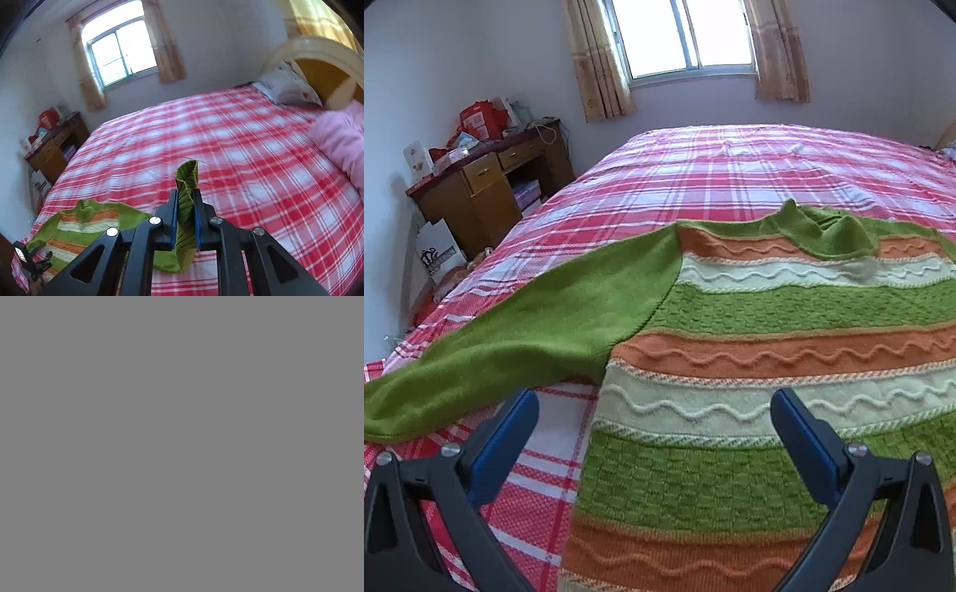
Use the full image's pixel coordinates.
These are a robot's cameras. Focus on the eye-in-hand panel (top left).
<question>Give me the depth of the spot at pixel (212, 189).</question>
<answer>The depth is 37.0 cm.</answer>
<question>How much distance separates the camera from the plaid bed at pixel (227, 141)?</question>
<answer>About 52.5 cm.</answer>
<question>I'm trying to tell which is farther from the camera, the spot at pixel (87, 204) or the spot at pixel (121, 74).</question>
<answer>That would be the spot at pixel (121, 74).</answer>
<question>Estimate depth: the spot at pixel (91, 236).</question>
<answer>The camera is 30.1 cm from the spot at pixel (91, 236).</answer>
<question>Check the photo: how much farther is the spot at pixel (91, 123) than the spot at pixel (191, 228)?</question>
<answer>184.7 cm.</answer>
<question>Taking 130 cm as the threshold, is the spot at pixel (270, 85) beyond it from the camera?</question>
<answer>No.</answer>
